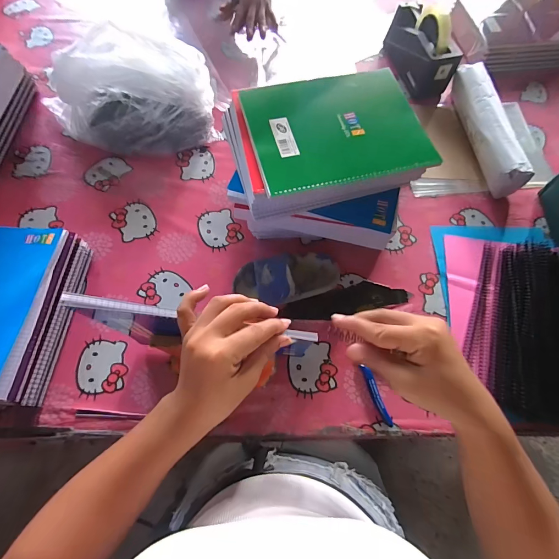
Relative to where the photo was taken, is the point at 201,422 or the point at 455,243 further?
the point at 455,243

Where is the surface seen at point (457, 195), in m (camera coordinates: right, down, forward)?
(0.354, -0.166, 0.617)

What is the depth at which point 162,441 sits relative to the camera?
0.882ft

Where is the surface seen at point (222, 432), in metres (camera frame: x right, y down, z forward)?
(-0.084, 0.225, 0.465)

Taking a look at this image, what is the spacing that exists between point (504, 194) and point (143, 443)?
716 millimetres

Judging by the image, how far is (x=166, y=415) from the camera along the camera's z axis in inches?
10.87

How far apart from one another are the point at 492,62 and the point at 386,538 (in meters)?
0.957

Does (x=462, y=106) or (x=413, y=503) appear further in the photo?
(x=413, y=503)

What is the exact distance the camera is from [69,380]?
477 millimetres

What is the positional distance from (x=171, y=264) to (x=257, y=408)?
0.920 ft

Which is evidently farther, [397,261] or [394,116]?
[397,261]

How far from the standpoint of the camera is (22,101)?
2.160 feet

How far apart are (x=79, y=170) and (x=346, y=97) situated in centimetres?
52.8

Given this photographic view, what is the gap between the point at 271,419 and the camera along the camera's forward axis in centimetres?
46.4

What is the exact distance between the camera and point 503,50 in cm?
71.7

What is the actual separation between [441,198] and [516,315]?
0.832ft

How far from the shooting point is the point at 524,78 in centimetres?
74.2

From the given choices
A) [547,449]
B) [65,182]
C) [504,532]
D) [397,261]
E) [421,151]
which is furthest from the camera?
[547,449]

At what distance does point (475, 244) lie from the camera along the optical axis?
0.577 metres

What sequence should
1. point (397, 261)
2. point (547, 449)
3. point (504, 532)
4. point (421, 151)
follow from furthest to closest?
1. point (547, 449)
2. point (397, 261)
3. point (421, 151)
4. point (504, 532)

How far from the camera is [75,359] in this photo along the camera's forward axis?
1.609 ft

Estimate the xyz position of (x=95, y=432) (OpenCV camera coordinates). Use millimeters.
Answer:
(-263, 218, 457)

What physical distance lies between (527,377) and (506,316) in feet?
0.317
